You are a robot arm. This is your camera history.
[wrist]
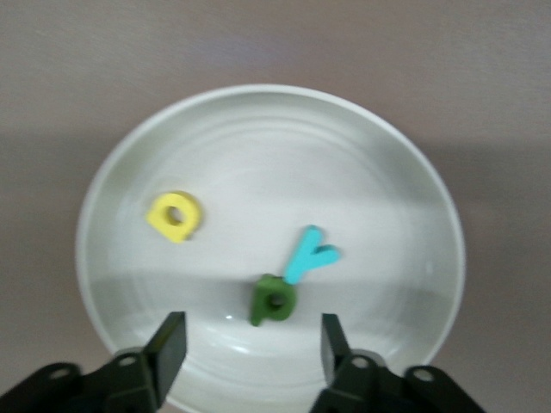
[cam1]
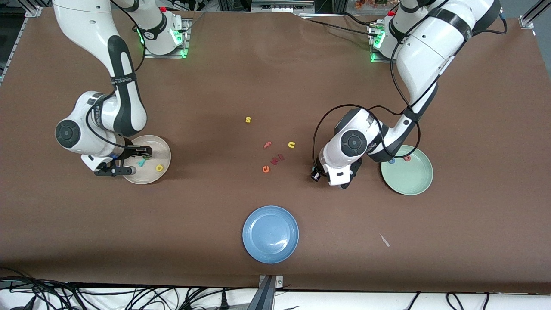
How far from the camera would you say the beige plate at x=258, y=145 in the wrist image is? Roughly 16.9cm.
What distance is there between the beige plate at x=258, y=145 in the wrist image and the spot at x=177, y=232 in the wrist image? Roughly 6.4cm.
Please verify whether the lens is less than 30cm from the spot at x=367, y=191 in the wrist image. Yes.
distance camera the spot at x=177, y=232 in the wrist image Roughly 17.9cm.
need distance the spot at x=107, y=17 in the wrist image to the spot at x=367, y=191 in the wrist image Roughly 15.7cm.
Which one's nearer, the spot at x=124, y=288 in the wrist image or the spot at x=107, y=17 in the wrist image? The spot at x=107, y=17 in the wrist image.
